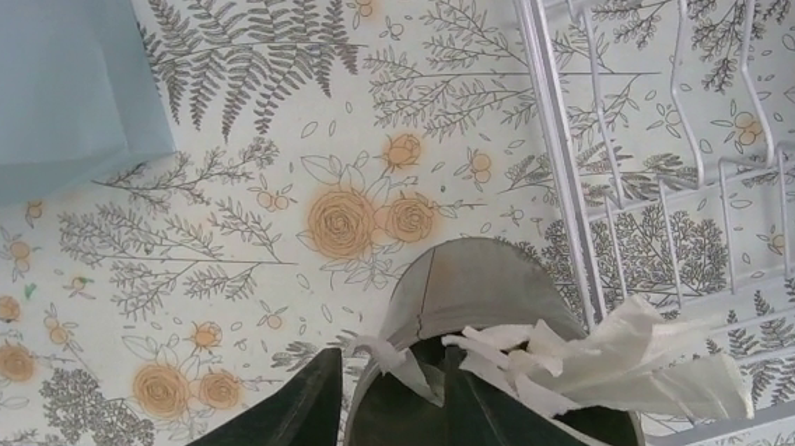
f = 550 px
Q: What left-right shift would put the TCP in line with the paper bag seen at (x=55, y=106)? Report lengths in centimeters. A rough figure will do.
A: I'd say 14cm to the left.
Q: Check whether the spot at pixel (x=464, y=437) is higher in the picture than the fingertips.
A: No.
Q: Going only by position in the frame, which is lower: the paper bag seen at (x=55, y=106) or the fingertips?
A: In the frame, the fingertips appear lower than the paper bag seen at (x=55, y=106).
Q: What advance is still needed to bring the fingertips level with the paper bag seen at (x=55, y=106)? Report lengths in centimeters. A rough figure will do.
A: About 12cm, forward only.
